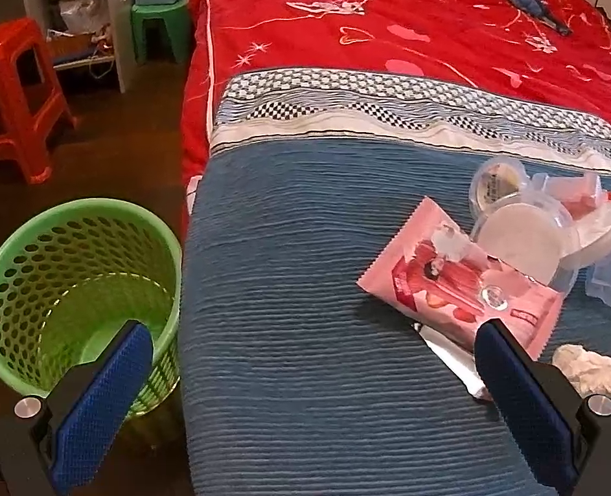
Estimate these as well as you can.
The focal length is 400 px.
| distance from camera to the red quilt @ (409, 30) | 70.3 cm |
| the pink wrapper @ (461, 283) camera range | 25.5 cm |
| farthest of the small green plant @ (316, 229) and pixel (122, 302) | no small green plant in view |
